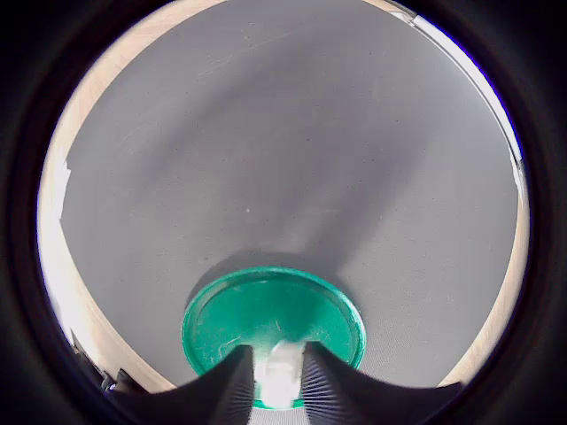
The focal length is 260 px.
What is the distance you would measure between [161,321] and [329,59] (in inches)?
6.54

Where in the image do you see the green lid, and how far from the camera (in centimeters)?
(229, 320), 9.9 centimeters

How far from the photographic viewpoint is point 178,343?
9.9 cm

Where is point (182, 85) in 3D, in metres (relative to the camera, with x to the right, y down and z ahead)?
(-0.057, -0.073, 0.103)

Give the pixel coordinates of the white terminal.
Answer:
[279, 374]

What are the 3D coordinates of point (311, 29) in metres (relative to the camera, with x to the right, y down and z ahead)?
(0.017, -0.125, 0.108)

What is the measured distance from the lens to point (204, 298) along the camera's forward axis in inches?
3.90

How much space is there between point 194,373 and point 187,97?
14.8 centimetres

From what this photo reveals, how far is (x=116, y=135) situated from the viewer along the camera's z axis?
10.0 cm

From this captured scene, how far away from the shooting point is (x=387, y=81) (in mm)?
109

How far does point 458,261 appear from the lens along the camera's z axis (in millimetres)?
107

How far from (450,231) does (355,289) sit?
0.065 m

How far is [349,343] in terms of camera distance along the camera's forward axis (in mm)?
100

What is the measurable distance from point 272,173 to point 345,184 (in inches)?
1.23

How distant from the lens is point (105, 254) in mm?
98

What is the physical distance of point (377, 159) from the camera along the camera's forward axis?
0.349ft
